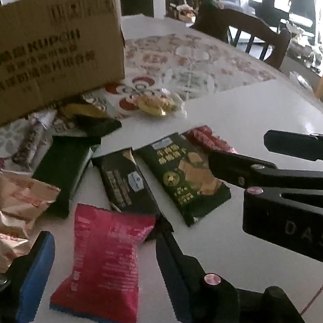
depth to the black packet seen at (126, 181) ... 0.18 meters
depth to the surface at (222, 98) ... 0.31 meters
depth to the surface at (126, 75) ... 0.34 meters
depth to the surface at (284, 284) ... 0.14 meters
